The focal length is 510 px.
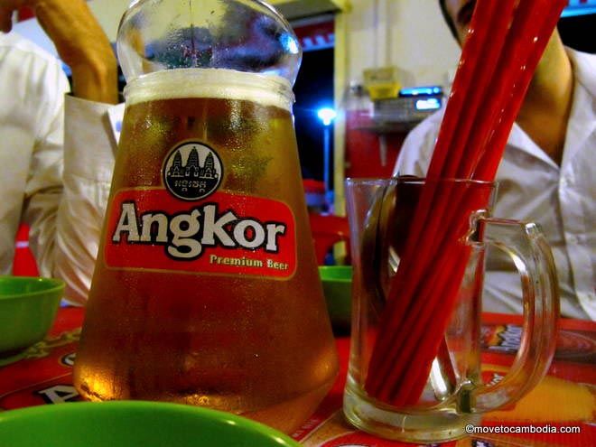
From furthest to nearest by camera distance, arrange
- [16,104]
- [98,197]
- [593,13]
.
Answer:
1. [593,13]
2. [16,104]
3. [98,197]

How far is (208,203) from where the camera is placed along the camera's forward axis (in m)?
0.30

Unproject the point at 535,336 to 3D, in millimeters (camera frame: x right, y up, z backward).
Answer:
(145, -69, -313)

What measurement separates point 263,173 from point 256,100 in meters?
0.05

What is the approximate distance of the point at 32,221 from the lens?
3.74 feet

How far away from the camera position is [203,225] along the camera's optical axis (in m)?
0.30

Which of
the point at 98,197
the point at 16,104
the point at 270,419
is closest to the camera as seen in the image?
the point at 270,419

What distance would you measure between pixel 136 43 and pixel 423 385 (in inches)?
12.4

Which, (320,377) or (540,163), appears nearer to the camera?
(320,377)

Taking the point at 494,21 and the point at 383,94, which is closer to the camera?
the point at 494,21

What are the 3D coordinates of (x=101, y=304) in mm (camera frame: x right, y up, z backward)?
(-123, -51, -322)

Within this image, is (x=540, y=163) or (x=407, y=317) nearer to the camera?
(x=407, y=317)

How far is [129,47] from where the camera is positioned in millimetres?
383

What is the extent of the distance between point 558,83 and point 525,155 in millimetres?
197

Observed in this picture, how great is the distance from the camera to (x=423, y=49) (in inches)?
107

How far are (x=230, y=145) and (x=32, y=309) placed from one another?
0.29m

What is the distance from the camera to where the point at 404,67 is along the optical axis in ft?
9.14

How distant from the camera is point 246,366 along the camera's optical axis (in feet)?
0.95

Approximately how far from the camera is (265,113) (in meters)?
0.33

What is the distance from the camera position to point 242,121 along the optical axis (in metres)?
0.32

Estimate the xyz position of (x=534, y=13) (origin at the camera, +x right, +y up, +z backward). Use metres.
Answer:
(0.14, 0.13, -0.31)

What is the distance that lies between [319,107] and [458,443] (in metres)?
3.22

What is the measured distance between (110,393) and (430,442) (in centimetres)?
20
